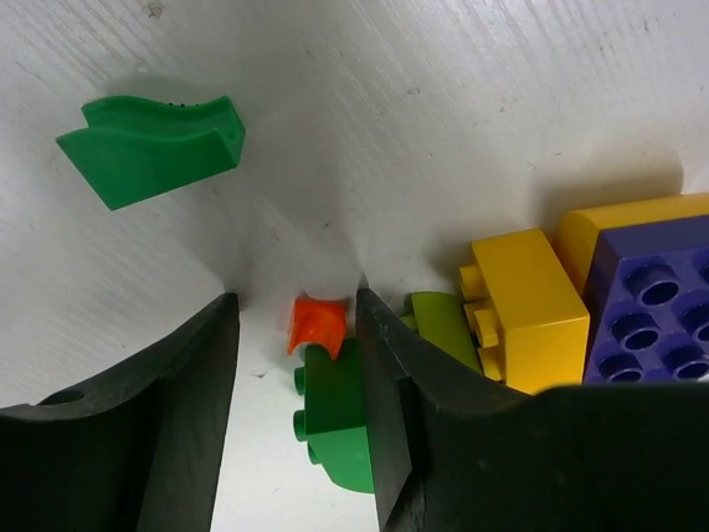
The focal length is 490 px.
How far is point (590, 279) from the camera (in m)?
0.12
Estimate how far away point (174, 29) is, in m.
0.10
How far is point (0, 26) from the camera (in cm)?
9.6
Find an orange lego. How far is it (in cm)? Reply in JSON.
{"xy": [318, 320], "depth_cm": 14.6}
